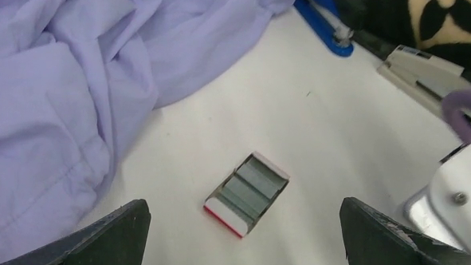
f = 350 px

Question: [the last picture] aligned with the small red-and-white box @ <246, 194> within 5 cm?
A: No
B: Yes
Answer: A

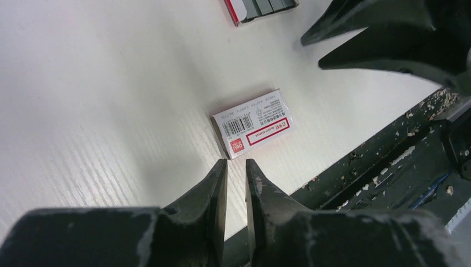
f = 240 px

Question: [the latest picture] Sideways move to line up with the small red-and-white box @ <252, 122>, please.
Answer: right 1.4 cm

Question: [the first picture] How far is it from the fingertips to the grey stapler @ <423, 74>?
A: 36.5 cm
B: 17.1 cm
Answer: A

